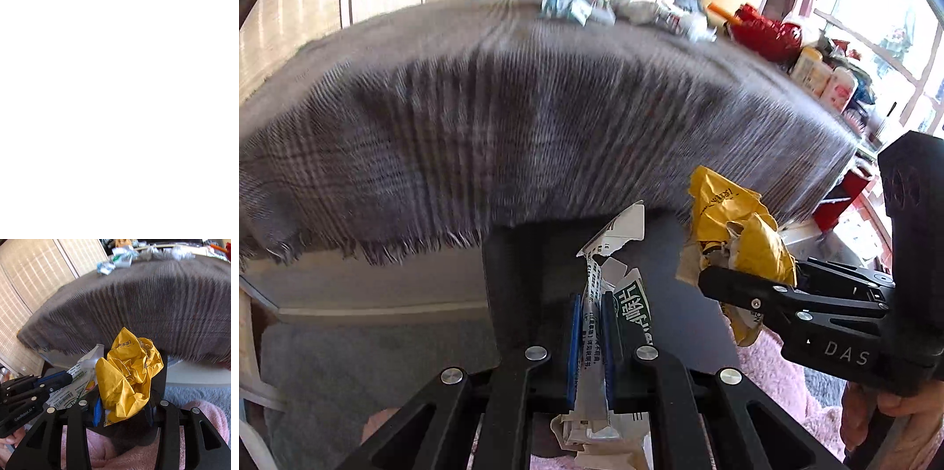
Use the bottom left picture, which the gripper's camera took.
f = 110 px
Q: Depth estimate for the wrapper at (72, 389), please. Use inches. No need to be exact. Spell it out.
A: six inches
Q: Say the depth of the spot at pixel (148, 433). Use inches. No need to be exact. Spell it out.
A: five inches
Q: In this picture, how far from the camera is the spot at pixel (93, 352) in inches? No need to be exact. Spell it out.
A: six inches
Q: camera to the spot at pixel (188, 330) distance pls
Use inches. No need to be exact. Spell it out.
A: five inches
